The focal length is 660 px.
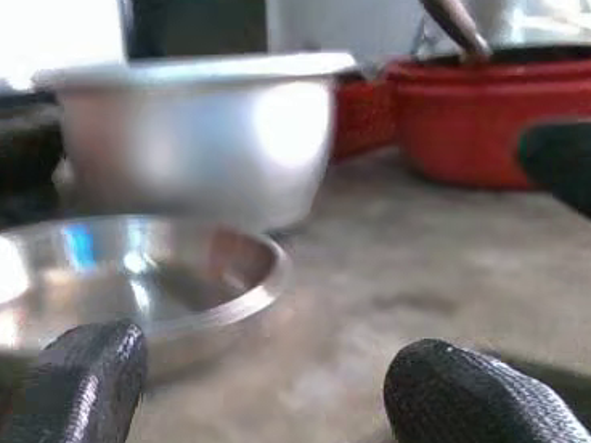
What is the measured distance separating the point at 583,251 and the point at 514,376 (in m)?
0.394

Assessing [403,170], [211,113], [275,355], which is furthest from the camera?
[403,170]

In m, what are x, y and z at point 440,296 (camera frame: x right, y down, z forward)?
(0.080, 0.042, 0.370)

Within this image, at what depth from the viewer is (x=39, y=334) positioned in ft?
1.027

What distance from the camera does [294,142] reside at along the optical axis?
0.459 meters

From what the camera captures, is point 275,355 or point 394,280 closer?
point 275,355

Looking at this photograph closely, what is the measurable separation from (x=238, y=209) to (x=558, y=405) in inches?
15.10

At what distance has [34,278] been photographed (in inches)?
14.30

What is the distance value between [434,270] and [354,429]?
186mm

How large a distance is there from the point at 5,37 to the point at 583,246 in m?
0.614

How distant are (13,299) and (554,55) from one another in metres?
0.485

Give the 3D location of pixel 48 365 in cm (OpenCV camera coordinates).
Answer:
(-3.0, 1.8, 7.6)

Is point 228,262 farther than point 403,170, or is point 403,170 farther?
point 403,170

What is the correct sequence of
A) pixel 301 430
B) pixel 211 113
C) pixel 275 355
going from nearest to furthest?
1. pixel 301 430
2. pixel 275 355
3. pixel 211 113

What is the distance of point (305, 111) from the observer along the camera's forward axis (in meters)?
0.458

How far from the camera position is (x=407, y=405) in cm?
9.8

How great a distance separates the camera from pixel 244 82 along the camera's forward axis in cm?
41.6

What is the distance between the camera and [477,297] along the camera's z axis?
367mm

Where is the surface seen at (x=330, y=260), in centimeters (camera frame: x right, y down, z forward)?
(2.2, 2.6, 43.1)

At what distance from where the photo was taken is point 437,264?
16.72 inches

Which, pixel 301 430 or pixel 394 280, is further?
pixel 394 280

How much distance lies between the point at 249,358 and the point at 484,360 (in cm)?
21.5

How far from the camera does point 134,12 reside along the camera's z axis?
2.754 ft
